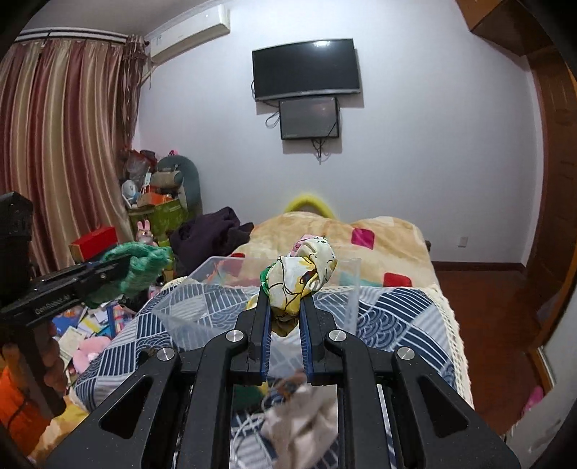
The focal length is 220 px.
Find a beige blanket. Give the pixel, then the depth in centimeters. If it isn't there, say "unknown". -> <325, 231>, 80.6 cm
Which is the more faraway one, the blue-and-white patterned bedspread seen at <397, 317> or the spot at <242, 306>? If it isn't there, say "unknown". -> spot at <242, 306>
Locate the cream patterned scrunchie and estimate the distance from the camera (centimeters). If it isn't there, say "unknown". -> <303, 274>, 11.6 cm
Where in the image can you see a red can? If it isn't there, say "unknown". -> unknown
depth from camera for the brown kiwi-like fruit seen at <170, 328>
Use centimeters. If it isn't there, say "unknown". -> unknown
